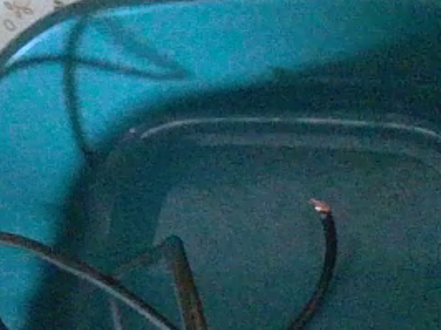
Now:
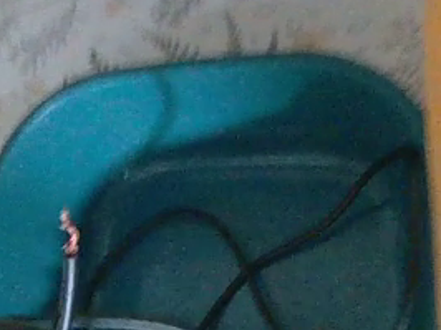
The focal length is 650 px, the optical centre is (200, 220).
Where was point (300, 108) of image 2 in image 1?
[379, 57]
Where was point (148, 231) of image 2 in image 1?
[160, 205]
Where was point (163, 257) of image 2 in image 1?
[179, 241]
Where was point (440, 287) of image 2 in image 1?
out of view
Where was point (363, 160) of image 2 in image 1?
out of view
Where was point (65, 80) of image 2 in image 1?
out of view
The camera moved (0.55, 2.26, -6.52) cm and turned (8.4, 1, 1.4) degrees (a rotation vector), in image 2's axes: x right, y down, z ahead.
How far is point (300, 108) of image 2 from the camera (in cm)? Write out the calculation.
Same point in image 1: (379, 57)
Lens distortion: small
Without the rotation = (379, 57) rotated by (-8.4, -1, -1.4) degrees = (360, 152)
Shift in x = 360 - 300 = 60 px
Pixels from centre = 360 - 200 = 160 px
Depth = (focal length * move right - pixels from centre * move ahead) / shift = (650 * 0.55 - 160 * (-6.52)) / 60 = (357.5 - (-1043.2)) / 60 = 1400.7 / 60 = 23.3 cm
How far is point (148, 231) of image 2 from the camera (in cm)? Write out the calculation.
Same point in image 1: (160, 205)
Lens distortion: small
Without the rotation = (160, 205) rotated by (-8.4, -1, -1.4) degrees = (149, 302)
Shift in y = 302 - 231 = 71 px
Pixels from centre = 302 - 220 = 82 px
Depth = (focal length * move down - pixels from centre * move ahead) / shift = (650 * 2.26 - 82 * (-6.52)) / 71 = (1469 - (-534.64)) / 71 = 2003.64 / 71 = 28.2 cm
